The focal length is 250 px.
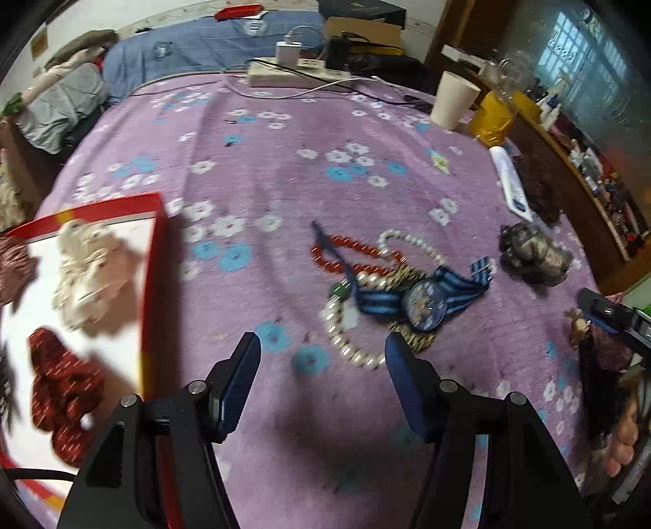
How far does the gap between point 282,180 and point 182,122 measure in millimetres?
201

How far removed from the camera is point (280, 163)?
0.783 ft

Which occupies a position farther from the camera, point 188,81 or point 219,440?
point 188,81

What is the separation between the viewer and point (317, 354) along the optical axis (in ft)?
0.519

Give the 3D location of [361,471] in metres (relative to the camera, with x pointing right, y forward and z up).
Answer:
(0.024, 0.123, -0.129)

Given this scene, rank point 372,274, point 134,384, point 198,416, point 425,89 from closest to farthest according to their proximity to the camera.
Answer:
point 198,416 < point 134,384 < point 372,274 < point 425,89

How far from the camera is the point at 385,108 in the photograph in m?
0.346

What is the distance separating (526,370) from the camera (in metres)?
0.171

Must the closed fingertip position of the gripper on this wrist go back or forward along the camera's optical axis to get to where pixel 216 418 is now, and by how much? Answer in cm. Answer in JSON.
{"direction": "back", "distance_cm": 6.6}

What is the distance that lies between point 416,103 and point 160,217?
47.2 cm

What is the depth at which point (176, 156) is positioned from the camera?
0.744ft

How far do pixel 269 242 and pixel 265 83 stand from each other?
0.337 meters

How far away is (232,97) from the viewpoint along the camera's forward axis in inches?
12.05

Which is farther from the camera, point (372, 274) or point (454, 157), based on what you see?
point (454, 157)

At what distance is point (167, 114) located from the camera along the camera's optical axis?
27.2 cm

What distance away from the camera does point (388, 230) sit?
21.7 cm

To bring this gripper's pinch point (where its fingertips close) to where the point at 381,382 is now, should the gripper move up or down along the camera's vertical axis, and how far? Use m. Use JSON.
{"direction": "down", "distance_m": 0.040}

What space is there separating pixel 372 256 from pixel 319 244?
0.144 feet

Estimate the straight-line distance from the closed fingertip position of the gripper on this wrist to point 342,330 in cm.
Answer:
4.1

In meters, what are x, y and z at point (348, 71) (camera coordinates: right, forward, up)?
(0.045, 0.357, 0.378)

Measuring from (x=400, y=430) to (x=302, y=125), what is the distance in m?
0.338

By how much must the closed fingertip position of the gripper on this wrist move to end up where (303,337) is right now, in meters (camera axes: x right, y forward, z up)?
(-0.013, 0.032, -0.008)

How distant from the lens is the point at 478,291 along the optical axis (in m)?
0.183

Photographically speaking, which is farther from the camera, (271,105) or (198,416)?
(271,105)

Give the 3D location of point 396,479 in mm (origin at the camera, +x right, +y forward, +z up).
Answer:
(49, 121, -141)

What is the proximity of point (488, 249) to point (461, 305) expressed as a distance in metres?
0.103

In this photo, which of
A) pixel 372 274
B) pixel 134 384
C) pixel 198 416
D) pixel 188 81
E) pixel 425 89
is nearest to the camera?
pixel 198 416
